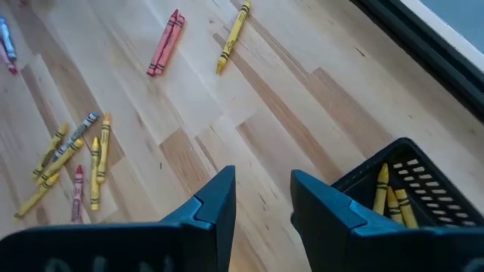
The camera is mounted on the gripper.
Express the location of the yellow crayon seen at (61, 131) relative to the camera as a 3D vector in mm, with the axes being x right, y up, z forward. (-257, 6, 339)
